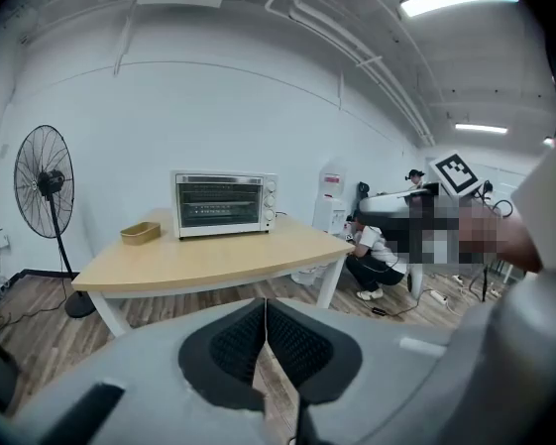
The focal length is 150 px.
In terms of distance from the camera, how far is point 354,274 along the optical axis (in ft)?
4.417

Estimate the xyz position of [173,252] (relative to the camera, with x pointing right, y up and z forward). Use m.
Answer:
(-0.348, -0.100, 0.428)

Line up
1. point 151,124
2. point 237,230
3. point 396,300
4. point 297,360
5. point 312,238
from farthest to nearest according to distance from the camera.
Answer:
point 396,300
point 151,124
point 312,238
point 237,230
point 297,360

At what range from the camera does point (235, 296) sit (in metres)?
1.226

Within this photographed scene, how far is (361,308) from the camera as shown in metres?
1.188

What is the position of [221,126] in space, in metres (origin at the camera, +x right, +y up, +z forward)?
(-0.496, 0.881, 1.169)

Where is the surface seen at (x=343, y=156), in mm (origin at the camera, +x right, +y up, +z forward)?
(933, 938, 1961)

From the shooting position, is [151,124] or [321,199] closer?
[151,124]

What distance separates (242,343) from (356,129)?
2736 millimetres

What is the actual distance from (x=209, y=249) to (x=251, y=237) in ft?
0.644

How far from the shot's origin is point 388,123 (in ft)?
7.880

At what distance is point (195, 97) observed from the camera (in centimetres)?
98.6

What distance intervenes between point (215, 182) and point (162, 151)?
0.977 m

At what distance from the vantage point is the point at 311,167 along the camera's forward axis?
1751 millimetres

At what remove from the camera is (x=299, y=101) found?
4.814 feet

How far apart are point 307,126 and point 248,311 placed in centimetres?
195.2

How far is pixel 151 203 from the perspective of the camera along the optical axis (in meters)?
1.034

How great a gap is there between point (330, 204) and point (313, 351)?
1805 millimetres

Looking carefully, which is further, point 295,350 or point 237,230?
point 237,230

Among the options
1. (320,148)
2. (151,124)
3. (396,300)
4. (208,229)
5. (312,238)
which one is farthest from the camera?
(320,148)

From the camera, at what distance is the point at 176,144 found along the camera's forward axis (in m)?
1.028

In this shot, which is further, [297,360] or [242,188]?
[242,188]

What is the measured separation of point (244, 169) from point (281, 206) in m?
0.584
